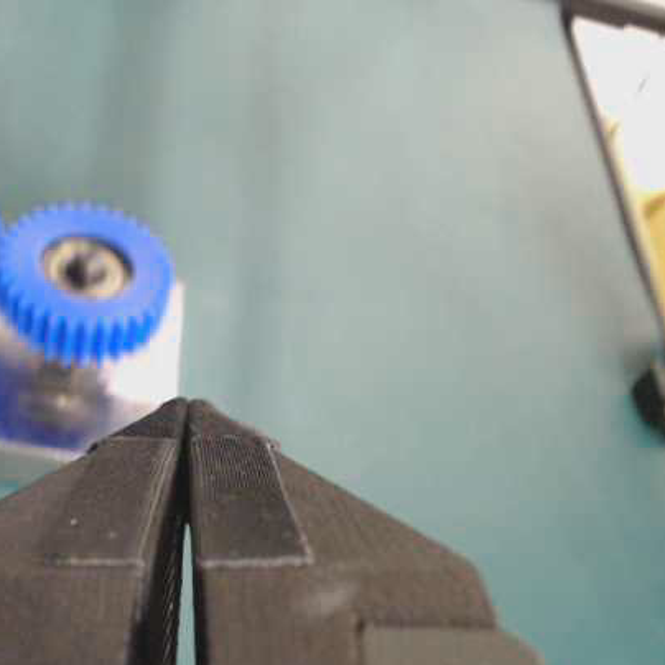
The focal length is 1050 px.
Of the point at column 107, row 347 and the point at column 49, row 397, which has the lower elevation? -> The point at column 49, row 397.
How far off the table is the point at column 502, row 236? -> Roughly 0.000 m.
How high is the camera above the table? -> Roughly 0.344 m.
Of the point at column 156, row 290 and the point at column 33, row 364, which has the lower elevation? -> The point at column 33, row 364.
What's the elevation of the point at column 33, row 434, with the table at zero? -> Roughly 0.021 m.
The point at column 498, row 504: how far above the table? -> Roughly 0.000 m.
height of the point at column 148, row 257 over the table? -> Roughly 0.075 m.
